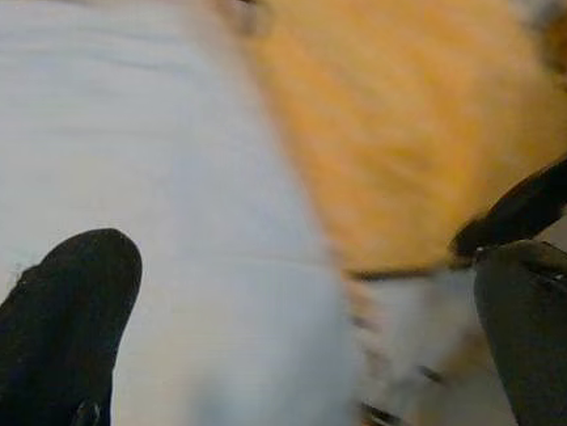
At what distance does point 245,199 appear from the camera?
305 mm

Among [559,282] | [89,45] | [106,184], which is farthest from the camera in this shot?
[89,45]

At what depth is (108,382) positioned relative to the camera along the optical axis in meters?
0.08

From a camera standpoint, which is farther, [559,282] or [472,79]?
[472,79]

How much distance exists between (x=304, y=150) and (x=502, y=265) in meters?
0.23

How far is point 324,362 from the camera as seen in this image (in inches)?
11.60

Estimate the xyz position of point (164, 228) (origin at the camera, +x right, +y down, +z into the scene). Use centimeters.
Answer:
(-6.5, 0.9, 28.9)

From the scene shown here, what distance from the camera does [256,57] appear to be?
13.12 inches

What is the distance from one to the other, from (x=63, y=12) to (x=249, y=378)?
0.29m

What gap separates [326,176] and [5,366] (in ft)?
0.86

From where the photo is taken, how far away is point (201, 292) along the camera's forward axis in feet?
0.90

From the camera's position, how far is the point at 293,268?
0.30 m

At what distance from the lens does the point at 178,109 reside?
333 millimetres

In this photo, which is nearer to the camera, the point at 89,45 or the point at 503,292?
the point at 503,292

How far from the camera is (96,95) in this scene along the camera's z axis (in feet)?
1.10

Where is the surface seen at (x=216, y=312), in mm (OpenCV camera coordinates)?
(-34, 51, 273)

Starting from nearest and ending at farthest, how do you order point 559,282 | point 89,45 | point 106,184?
point 559,282 < point 106,184 < point 89,45

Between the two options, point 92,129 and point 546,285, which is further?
point 92,129

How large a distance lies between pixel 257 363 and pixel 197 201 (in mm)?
95

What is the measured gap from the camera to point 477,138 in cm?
34.4

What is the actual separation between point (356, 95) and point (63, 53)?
19.7cm

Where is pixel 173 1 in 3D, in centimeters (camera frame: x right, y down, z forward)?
(-8.1, -15.4, 39.0)

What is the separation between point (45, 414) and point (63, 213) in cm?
24.3
